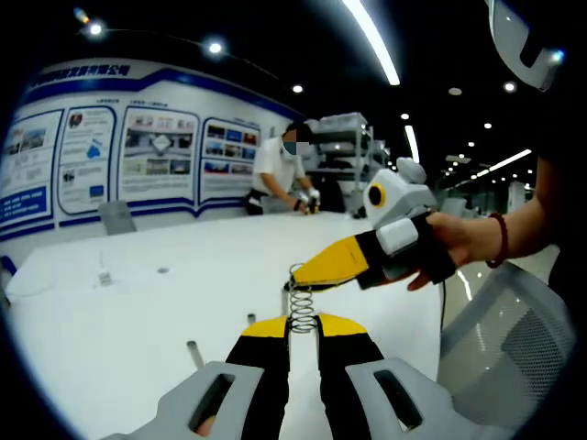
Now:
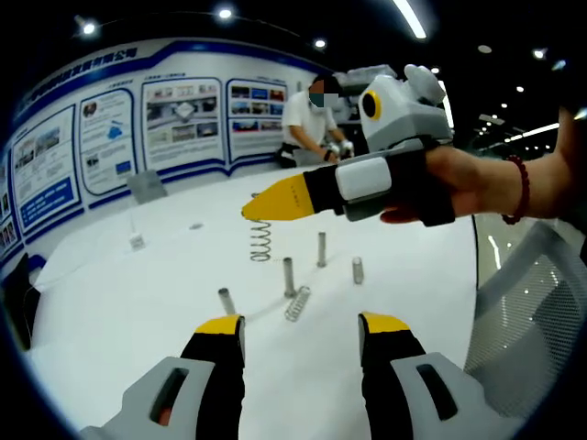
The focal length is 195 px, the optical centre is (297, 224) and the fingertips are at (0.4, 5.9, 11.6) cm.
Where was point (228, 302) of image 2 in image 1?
[196, 353]
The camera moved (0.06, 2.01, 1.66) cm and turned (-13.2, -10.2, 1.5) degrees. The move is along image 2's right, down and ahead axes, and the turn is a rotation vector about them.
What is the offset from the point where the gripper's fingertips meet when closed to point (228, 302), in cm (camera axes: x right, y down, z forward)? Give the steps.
Same point in image 1: (196, 353)
Lens distortion: too large to triangulate
Estimated depth ~ 17.9 cm
Right of the camera ~ -7.0 cm
Down from the camera ~ 7.9 cm
From the fingertips = (right, down, depth) - fingertips = (-7.0, 7.9, 17.9) - (0.4, 5.9, 11.6) = (-7.4, 2.0, 6.3) cm
If I closed now, would that point be between the fingertips? no
